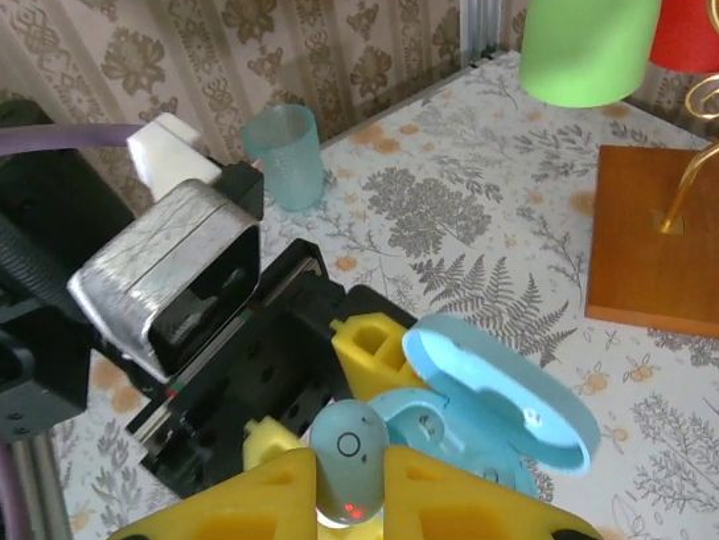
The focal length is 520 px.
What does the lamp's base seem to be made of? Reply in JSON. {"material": "wood"}
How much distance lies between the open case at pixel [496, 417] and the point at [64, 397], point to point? ~0.19 meters
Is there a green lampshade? Yes, there is a green lampshade at the top of the photo.
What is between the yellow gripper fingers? A small rounded grey-blue object with a circle mark is between the yellow gripper fingers.
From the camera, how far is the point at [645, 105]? ~0.62 meters
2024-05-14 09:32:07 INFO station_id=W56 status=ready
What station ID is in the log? The station ID in the log is W56.
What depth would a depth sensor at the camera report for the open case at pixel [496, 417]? ~0.15 meters
